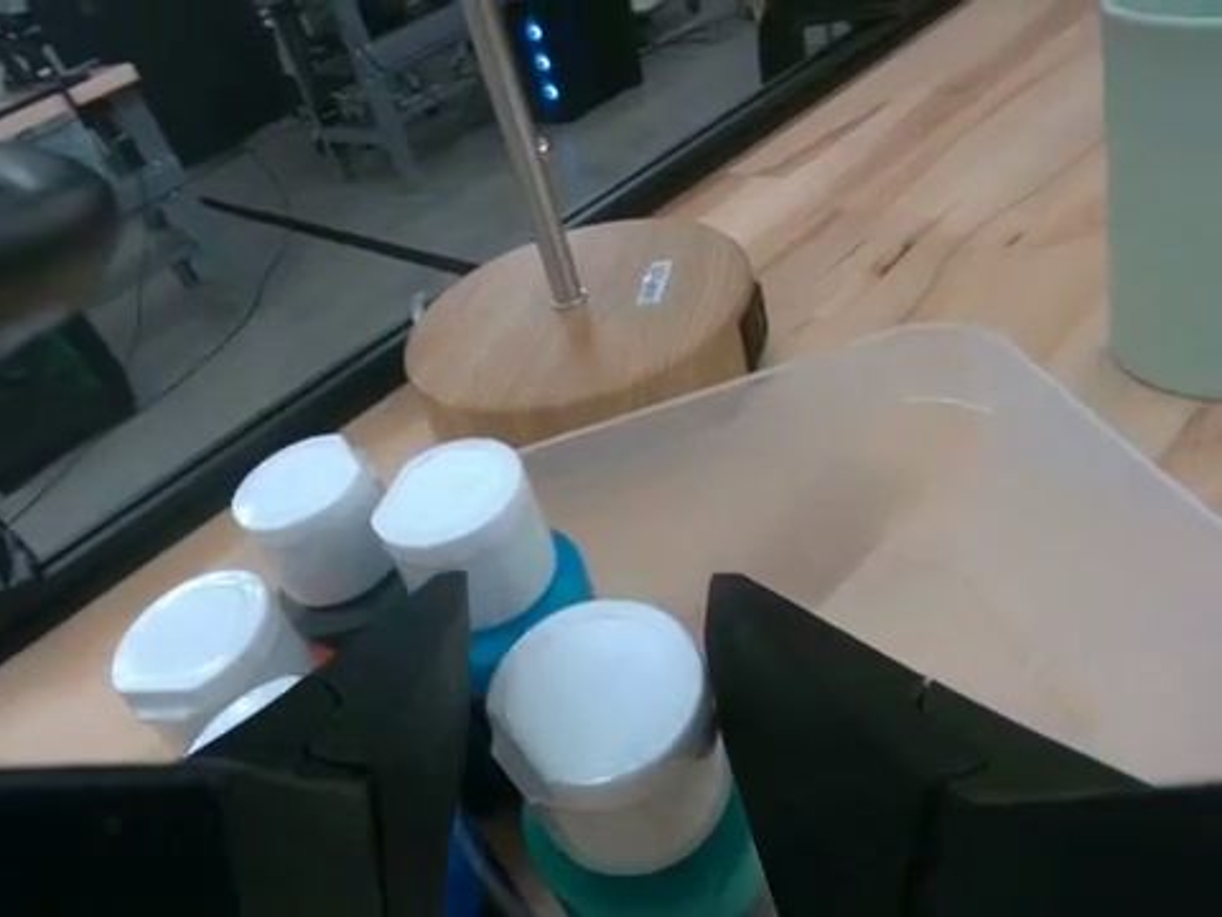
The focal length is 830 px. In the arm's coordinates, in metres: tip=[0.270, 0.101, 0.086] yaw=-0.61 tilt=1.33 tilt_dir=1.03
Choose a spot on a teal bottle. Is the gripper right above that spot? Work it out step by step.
Teal bottle: pixel (604, 739)
Spot straight below the gripper: (611, 610)
Error right in the image ≈ -0.002 m
Error up in the image ≈ -0.020 m
Image right, in the arm's axes = (cos(yaw), sin(yaw)) = (cos(-0.61), sin(-0.61)) = (0.820, -0.573)
Image up, in the arm's axes = (-sin(yaw), cos(yaw)) = (0.573, 0.820)
Move = error right × image right + error up × image up = -0.002 × (0.820, -0.573) + (-0.020) × (0.573, 0.820) = (-0.013, -0.015) m
New position = tip + move = (0.270, 0.101) + (-0.013, -0.015) = (0.257, 0.086) m
Distance to move = √((-0.013)² + (-0.015)²) = 0.01985 m
Lined up (within 0.02 m)? 0.01985 < 0.02, so yes
